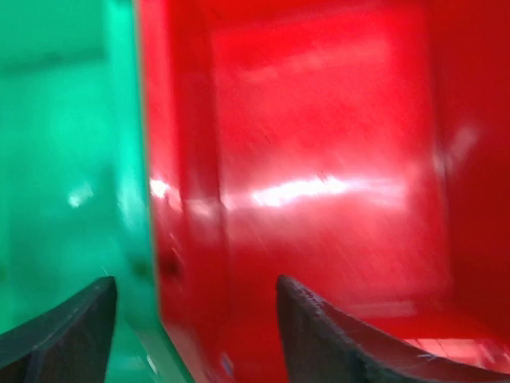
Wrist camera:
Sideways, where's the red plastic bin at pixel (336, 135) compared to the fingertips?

0.065 m right

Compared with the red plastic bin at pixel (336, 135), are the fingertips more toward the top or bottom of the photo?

bottom

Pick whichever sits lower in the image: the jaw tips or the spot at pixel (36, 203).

the jaw tips

